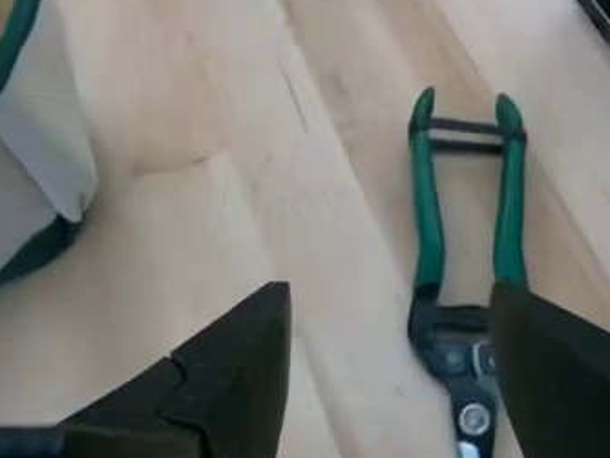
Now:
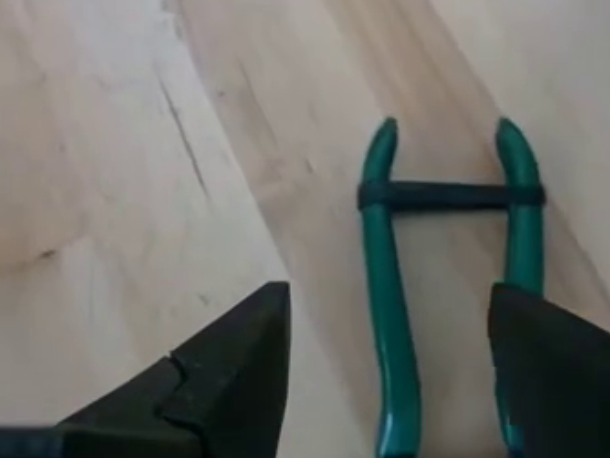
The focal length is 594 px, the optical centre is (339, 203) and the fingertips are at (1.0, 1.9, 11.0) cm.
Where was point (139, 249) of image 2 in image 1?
[261, 162]
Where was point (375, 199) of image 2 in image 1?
[420, 128]
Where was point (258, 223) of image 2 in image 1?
[340, 151]
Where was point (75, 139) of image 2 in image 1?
[223, 94]
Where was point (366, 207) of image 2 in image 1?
[413, 134]
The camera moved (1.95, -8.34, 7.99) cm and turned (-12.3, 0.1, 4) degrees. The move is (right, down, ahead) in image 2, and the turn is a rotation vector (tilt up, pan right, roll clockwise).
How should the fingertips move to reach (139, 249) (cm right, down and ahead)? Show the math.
In image 1: (261, 162)
Lens distortion: small
Without the rotation = (261, 162) rotated by (12.3, -0.1, -4) degrees = (250, 36)
Parallax in y = 36 - 249 = -213 px
Pixels from centre = 36 - 203 = -167 px
Depth = (focal length * move down - pixels from centre * move ahead) / parallax = (594 * (-8.34) - (-167) * 7.99) / (-213) = (-4953.96 - (-1334.33)) / (-213) = -3619.63 / (-213) = 17.0 cm
Right of the camera = (x - centre x) * depth / focal length = (139 - 339) * 17.0 / 594 = -5.7 cm
Down from the camera = (y - centre y) * depth / focal length = (249 - 203) * 17.0 / 594 = 1.3 cm
From the fingertips = (right, down, depth) - fingertips = (-5.7, 1.3, 17.0) - (1.0, 1.9, 11.0) = (-6.7, -0.6, 6.0) cm
Between the fingers? no
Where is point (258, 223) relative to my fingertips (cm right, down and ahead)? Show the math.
In image 1: (340, 151)
Lens distortion: small
Without the rotation = (340, 151) rotated by (12.3, -0.1, -4) degrees = (331, 18)
Parallax in y = 18 - 223 = -205 px
Pixels from centre = 18 - 203 = -185 px
Depth = (focal length * move down - pixels from centre * move ahead) / parallax = (594 * (-8.34) - (-185) * 7.99) / (-205) = (-4953.96 - (-1478.15)) / (-205) = -3475.81 / (-205) = 17.0 cm
Right of the camera = (x - centre x) * depth / focal length = (258 - 339) * 17.0 / 594 = -2.3 cm
Down from the camera = (y - centre y) * depth / focal length = (223 - 203) * 17.0 / 594 = 0.6 cm
From the fingertips = (right, down, depth) - fingertips = (-2.3, 0.6, 17.0) - (1.0, 1.9, 11.0) = (-3.3, -1.3, 6.0) cm
Between the fingers? no
